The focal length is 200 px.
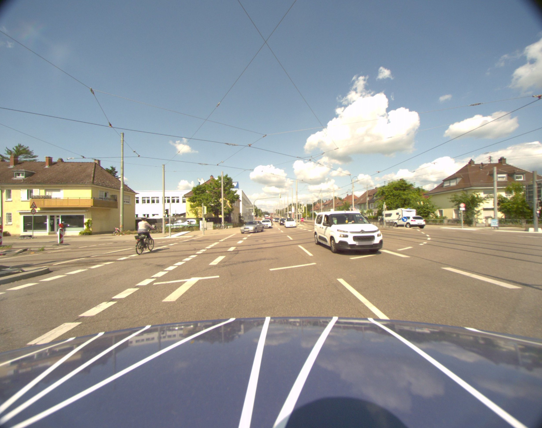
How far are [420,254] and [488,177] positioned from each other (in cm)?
4046

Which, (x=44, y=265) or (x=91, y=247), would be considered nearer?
(x=44, y=265)

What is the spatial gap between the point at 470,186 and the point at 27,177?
63221mm

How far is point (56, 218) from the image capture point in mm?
24850

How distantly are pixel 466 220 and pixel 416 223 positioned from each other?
1444 cm

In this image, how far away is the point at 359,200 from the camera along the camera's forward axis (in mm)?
72820

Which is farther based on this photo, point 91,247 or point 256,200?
point 256,200

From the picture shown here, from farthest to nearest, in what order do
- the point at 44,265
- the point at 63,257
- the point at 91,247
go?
the point at 91,247 → the point at 63,257 → the point at 44,265

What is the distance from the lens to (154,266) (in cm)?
722

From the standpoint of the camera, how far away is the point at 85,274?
633cm

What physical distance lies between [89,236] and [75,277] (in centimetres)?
2316

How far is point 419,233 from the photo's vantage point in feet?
61.3

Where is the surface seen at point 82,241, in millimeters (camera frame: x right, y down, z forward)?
(-17066, 2531, 17660)

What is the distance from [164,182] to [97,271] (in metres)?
19.3

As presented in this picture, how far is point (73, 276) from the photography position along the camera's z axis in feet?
19.7

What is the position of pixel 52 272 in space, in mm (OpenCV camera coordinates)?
(-7460, 1996, 6641)

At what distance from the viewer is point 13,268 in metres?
7.57

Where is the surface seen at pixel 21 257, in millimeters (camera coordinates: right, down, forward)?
(-13113, 2262, 10226)

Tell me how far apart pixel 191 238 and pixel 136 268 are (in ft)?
37.5

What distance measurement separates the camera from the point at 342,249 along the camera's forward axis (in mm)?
8075

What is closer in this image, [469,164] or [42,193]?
[42,193]

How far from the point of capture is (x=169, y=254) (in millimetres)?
9775

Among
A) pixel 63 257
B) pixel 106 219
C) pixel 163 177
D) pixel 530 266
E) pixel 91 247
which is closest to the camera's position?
pixel 530 266
